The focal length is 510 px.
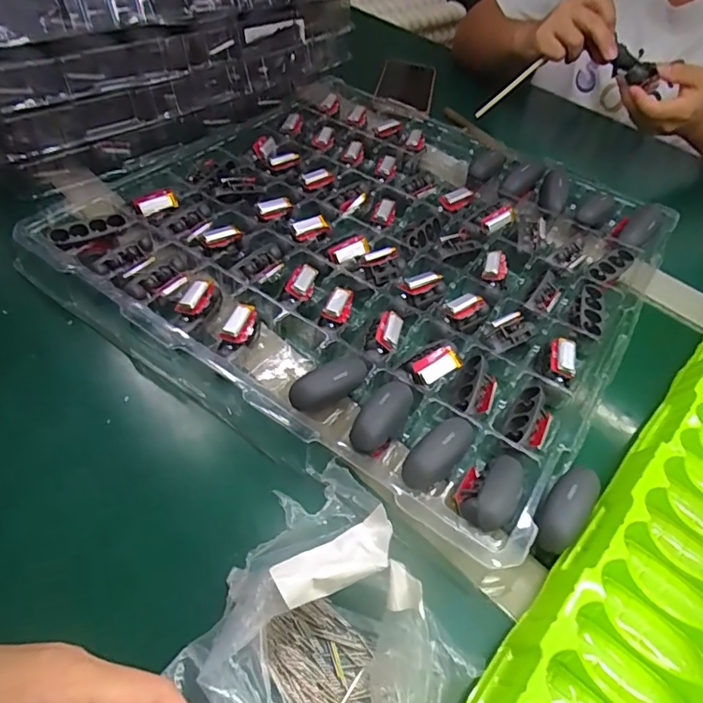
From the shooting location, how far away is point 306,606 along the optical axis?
0.950 feet

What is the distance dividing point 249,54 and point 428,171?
0.239 meters

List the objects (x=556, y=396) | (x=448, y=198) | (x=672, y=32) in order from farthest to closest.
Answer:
(x=672, y=32) → (x=448, y=198) → (x=556, y=396)

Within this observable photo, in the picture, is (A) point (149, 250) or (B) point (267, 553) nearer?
(B) point (267, 553)

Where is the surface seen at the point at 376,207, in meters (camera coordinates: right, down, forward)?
(0.025, -0.146, 0.519)

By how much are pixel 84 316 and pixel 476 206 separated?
1.267ft

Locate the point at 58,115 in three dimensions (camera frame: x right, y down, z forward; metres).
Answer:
(-0.277, -0.223, 0.484)

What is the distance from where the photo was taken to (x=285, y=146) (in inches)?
22.44

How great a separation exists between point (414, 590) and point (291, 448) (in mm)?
127

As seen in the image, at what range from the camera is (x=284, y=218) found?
0.502 meters

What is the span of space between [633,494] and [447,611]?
0.136 m

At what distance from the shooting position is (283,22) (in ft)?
1.903

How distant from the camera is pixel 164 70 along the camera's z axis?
19.75 inches

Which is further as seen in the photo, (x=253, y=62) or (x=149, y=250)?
(x=253, y=62)

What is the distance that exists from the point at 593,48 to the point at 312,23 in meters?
0.319

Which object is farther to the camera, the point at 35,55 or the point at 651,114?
the point at 651,114

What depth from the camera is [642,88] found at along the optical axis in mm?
531

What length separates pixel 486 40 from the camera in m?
0.740

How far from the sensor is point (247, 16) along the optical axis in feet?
1.770

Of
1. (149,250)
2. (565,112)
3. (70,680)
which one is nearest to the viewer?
(70,680)

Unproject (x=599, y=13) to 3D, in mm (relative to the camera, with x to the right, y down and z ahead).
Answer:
(257, -351, 536)

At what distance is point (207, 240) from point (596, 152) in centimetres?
64.2

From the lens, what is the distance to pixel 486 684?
26.1cm
